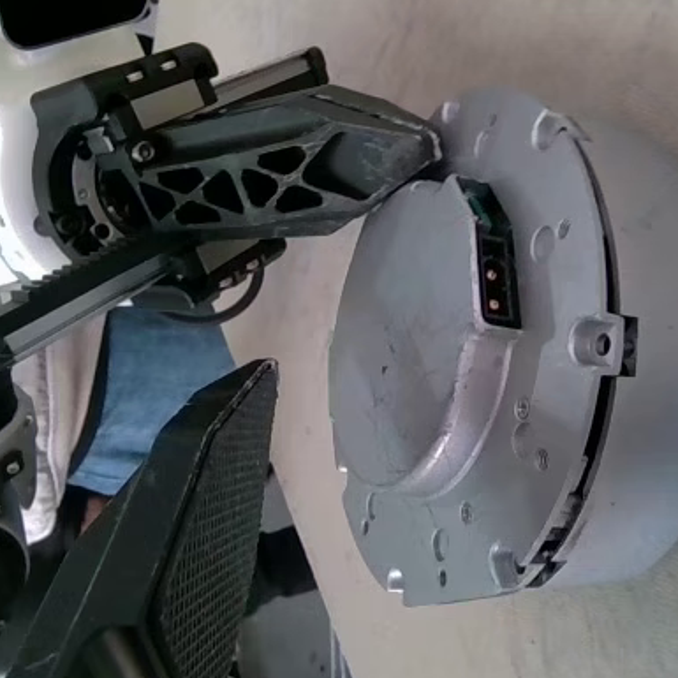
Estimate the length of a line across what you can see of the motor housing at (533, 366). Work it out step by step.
Actual size: about 7.1 cm
Endpoints: (506, 90), (556, 587)
Size in the image = sqrt((556 - 506)^2 + (587 - 90)^2) = 500 px
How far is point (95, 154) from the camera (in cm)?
14.7
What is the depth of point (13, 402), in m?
0.255
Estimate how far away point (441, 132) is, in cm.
12.4
